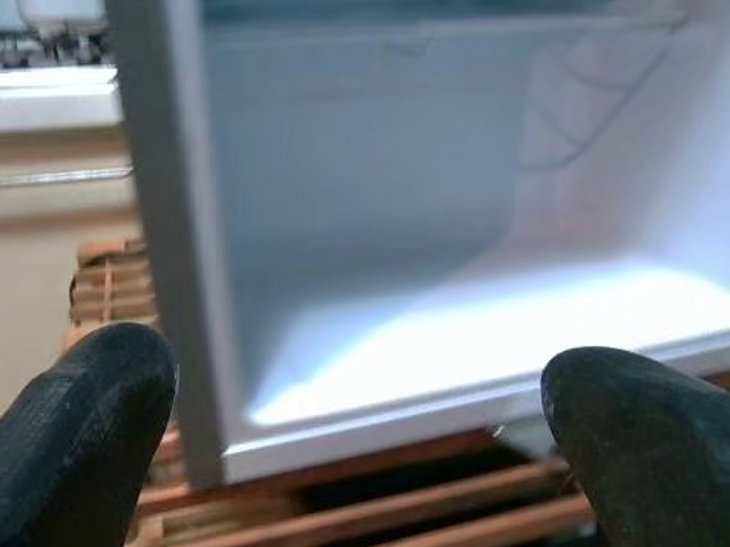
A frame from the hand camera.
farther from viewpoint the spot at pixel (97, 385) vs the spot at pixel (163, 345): spot at pixel (163, 345)
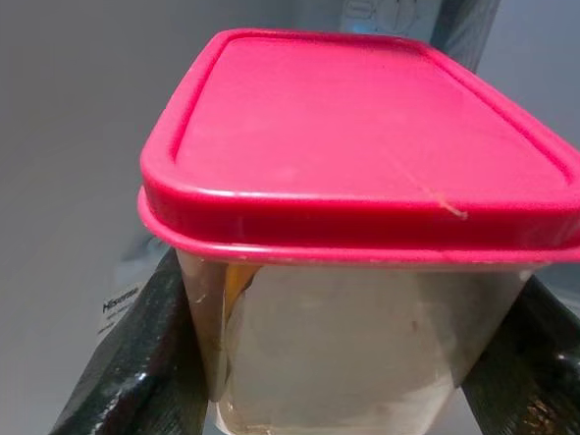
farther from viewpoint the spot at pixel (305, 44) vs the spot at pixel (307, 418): spot at pixel (305, 44)
